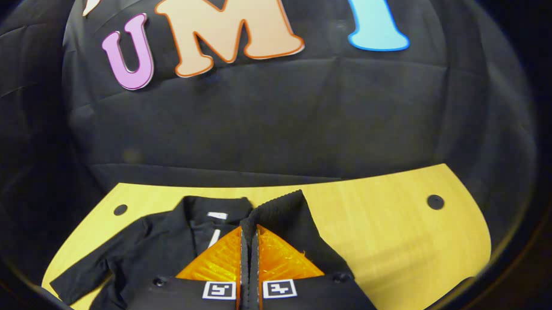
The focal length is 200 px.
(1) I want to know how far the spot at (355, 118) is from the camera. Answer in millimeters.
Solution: Approx. 477 mm
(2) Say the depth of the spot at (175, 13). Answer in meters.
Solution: Approx. 0.357 m
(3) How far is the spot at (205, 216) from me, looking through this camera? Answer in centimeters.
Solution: Approx. 40.2 cm
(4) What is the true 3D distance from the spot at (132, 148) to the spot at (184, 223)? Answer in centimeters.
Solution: Approx. 52.2 cm
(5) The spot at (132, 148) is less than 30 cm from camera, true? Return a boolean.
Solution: False
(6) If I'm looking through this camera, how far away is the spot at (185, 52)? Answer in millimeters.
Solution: Approx. 434 mm
